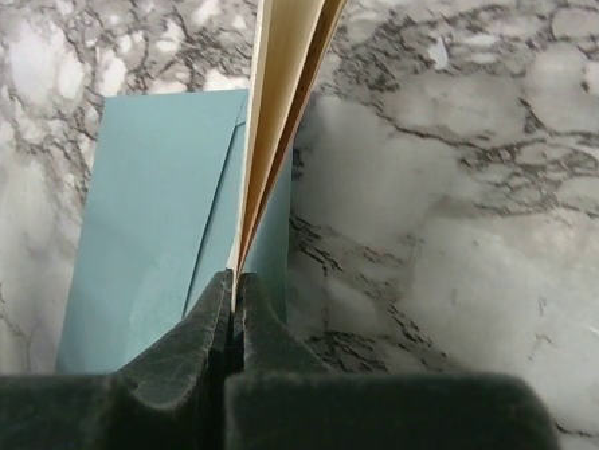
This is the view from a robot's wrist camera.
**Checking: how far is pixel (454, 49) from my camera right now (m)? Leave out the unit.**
0.154

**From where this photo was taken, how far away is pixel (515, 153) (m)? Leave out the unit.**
0.140

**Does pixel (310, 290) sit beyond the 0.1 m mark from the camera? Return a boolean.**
true

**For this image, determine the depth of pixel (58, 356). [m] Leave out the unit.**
0.254

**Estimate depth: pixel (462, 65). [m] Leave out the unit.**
0.152

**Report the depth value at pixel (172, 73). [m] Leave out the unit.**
0.231

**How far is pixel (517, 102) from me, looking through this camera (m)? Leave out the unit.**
0.141

